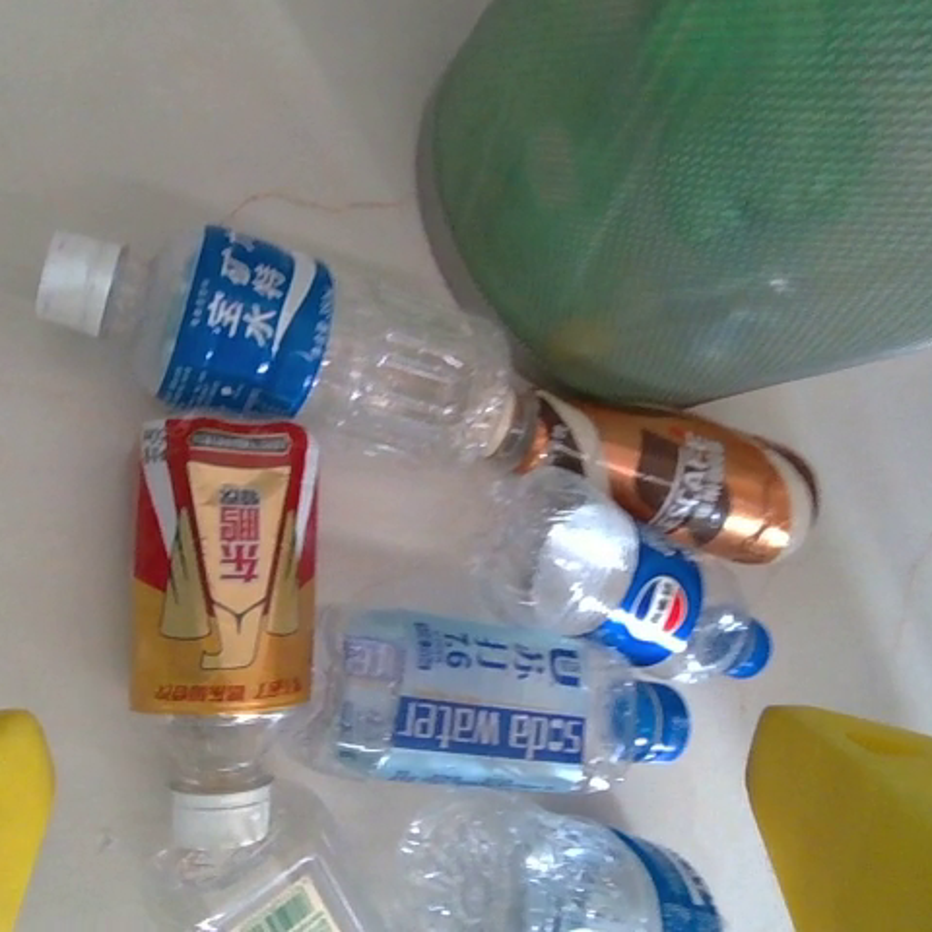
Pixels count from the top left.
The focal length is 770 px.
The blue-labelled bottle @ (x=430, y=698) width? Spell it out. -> five centimetres
